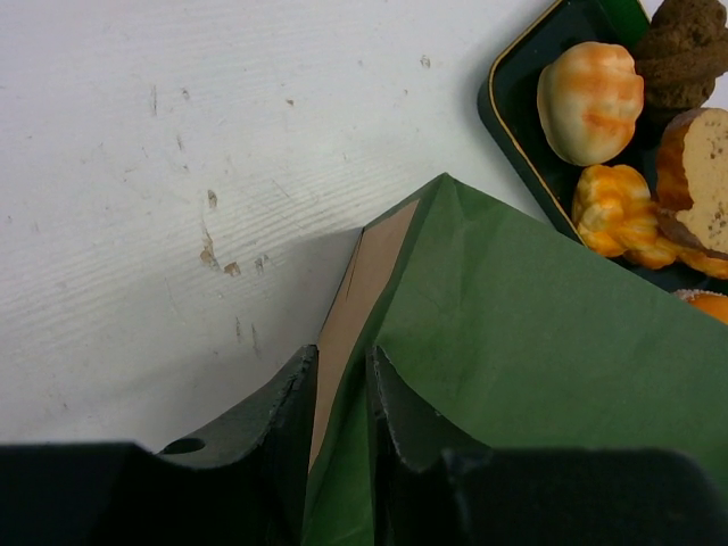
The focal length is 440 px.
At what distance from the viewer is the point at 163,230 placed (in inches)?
8.61

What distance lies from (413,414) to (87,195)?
0.641ft

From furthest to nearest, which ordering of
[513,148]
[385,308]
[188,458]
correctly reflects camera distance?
[513,148] → [385,308] → [188,458]

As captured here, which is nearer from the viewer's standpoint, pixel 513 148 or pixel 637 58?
pixel 513 148

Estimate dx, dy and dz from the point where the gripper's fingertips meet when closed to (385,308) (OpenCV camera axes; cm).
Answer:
(1.3, -1.3, 1.1)

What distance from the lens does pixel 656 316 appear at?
0.619ft

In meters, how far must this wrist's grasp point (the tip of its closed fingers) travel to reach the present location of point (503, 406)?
0.067

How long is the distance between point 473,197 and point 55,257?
0.187 metres

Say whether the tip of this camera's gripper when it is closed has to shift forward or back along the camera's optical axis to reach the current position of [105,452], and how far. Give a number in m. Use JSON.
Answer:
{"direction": "back", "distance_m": 0.112}

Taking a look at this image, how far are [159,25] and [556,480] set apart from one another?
26.4 centimetres

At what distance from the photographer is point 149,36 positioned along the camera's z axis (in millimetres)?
218

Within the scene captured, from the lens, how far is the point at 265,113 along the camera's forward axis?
241 mm

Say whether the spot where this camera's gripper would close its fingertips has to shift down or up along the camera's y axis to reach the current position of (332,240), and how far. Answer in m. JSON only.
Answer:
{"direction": "up", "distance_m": 0.045}

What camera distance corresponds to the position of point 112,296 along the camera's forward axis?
209 millimetres

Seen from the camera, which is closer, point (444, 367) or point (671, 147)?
point (444, 367)

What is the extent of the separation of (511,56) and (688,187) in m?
0.154

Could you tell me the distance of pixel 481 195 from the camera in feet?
0.552

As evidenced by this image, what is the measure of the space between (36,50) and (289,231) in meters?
0.139

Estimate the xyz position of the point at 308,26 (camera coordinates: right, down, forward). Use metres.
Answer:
(-0.036, -0.143, 0.253)

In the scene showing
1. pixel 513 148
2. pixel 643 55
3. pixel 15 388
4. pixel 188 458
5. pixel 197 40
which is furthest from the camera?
pixel 643 55

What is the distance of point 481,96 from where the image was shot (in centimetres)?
29.0

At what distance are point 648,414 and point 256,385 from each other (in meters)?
0.186

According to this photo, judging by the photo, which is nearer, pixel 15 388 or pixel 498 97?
pixel 15 388

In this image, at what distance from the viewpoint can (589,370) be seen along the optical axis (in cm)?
17.9

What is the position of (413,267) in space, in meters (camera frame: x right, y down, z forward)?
(0.015, -0.003, 0.161)

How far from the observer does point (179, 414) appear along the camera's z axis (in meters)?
0.220

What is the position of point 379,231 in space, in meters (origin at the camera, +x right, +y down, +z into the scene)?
(0.004, -0.022, 0.222)
